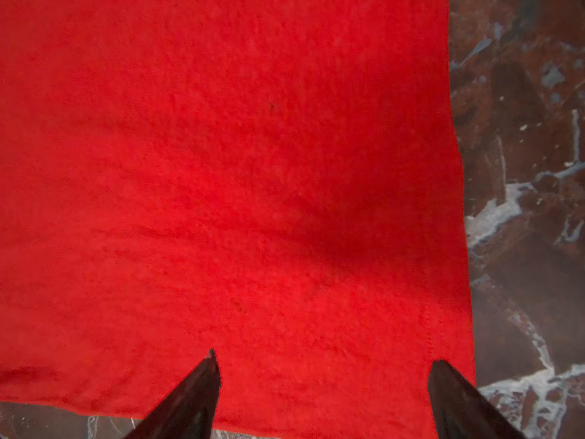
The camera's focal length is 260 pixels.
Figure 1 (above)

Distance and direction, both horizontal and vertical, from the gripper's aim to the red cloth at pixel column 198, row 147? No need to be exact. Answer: 6 cm left / 6 cm up.
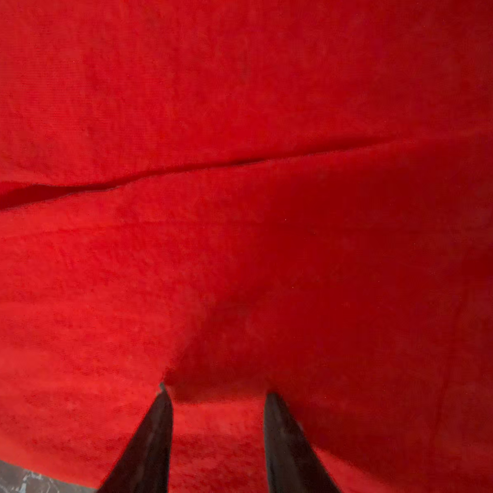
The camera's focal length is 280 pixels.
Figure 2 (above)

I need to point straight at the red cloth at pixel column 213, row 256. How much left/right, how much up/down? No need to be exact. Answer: 0 cm right / 5 cm up.
